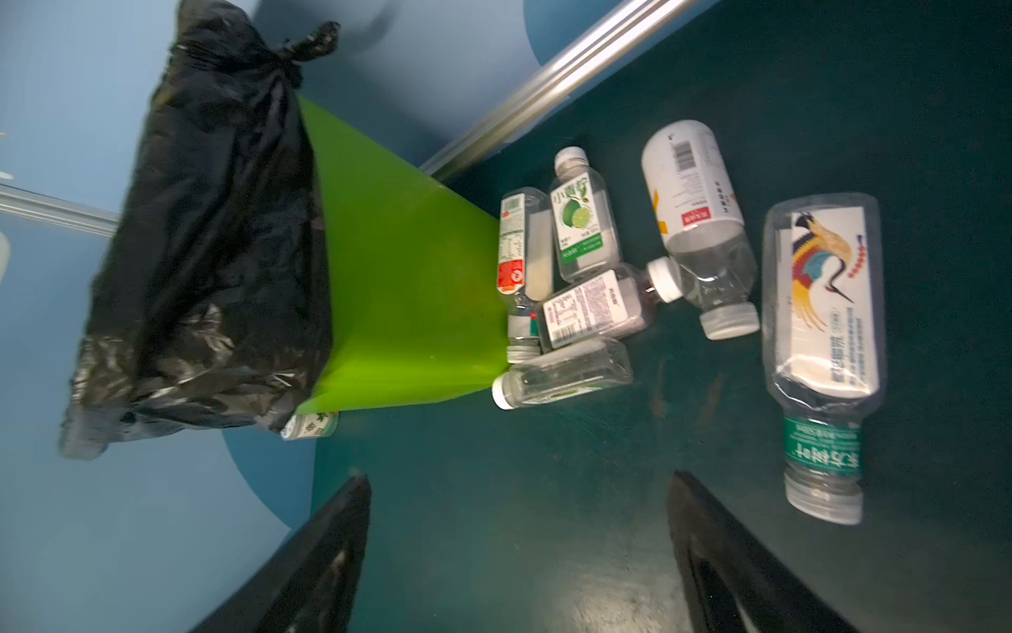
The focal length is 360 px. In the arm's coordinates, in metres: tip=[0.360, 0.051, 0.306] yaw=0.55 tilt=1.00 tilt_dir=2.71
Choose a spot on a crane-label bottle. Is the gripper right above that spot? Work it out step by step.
Crane-label bottle: pixel (821, 339)
Going straight down, the gripper lands at: (725, 435)
Gap right in the image ≈ 0.077 m
Gap up in the image ≈ 0.061 m
Image right, in the arm's axes = (cos(yaw), sin(yaw)) = (cos(0.55), sin(0.55)) = (0.853, 0.523)
Image up, in the arm's axes = (-sin(yaw), cos(yaw)) = (-0.523, 0.853)
Move = gap right × image right + gap up × image up = 0.077 × (0.853, 0.523) + 0.061 × (-0.523, 0.853) = (0.034, 0.092) m
Goal = tip + move = (0.360, 0.051) + (0.034, 0.092) = (0.394, 0.143) m
Length of the move = √(0.034² + 0.092²) = 0.098 m
Lined up (within 0.02 m)? 0.098 ≥ 0.02, so no
